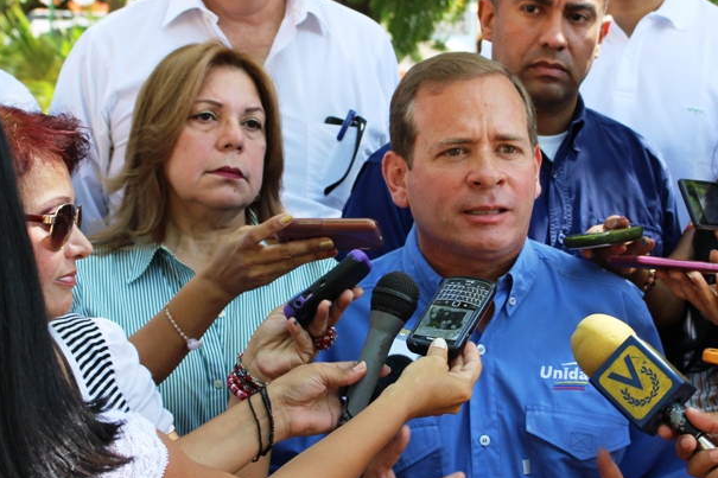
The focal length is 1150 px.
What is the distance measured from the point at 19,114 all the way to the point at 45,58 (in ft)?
32.5

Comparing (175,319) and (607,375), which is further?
(175,319)

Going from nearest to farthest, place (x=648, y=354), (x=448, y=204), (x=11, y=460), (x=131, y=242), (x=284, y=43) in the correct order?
(x=11, y=460) → (x=648, y=354) → (x=448, y=204) → (x=131, y=242) → (x=284, y=43)

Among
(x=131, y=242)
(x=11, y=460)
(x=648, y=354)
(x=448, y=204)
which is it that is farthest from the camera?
(x=131, y=242)

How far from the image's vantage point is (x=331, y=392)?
3036 mm

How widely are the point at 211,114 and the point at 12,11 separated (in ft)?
34.2

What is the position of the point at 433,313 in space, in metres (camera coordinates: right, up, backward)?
(0.19, -0.19, -2.95)

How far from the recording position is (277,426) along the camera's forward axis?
9.74ft

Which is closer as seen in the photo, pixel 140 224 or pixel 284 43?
pixel 140 224

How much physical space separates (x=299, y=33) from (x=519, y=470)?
8.89 ft

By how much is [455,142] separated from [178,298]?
98cm

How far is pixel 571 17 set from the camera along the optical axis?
14.2 ft

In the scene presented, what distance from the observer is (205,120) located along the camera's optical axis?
13.9 ft

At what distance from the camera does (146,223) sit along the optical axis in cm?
416

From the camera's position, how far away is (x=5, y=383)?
6.88 ft

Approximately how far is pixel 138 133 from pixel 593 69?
2162mm

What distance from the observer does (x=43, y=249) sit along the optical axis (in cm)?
288

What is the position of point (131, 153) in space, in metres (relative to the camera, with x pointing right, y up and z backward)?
(-0.85, 0.32, -4.30)

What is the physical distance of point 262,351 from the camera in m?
3.17

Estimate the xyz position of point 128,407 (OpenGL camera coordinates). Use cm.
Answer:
(-58, -43, -295)

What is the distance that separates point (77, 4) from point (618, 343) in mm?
19380

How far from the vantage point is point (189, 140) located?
4171mm

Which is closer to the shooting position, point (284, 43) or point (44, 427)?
point (44, 427)
